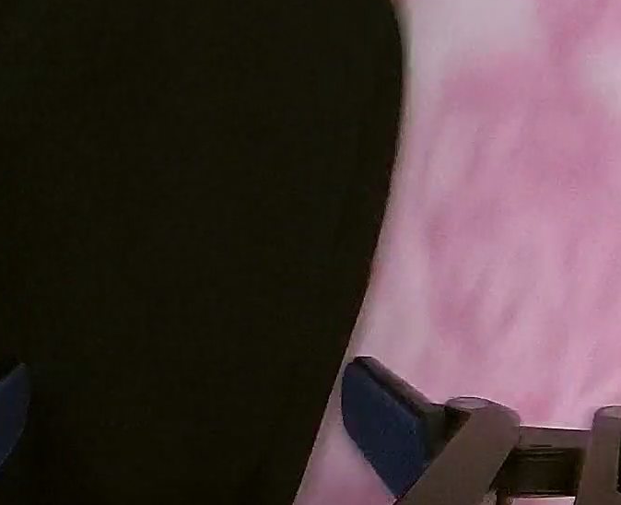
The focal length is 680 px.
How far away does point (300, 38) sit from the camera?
185 mm

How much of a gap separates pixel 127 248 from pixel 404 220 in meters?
0.082

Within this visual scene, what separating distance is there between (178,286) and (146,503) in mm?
53

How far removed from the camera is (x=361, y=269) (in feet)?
0.616

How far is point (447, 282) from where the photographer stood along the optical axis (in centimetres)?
19.4

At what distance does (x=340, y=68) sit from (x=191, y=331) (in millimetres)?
87

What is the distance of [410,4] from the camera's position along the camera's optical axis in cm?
19.7

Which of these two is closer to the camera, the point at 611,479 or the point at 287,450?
the point at 611,479

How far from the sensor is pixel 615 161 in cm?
19.7

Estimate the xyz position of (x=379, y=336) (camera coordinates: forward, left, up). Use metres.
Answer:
(0.191, -0.020, -0.024)

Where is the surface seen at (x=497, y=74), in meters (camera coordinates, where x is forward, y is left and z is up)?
(0.198, -0.059, 0.052)

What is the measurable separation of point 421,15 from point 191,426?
0.135 m

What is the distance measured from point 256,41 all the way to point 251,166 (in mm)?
41

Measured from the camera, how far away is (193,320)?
0.500 ft

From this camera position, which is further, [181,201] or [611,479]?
[181,201]

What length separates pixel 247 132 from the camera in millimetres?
166

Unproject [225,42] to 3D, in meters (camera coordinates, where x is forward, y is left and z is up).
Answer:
(0.176, 0.022, 0.056)

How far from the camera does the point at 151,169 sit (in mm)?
154

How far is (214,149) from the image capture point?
15.9 centimetres

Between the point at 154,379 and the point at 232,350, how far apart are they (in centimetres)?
1.9

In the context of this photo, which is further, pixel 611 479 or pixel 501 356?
pixel 501 356
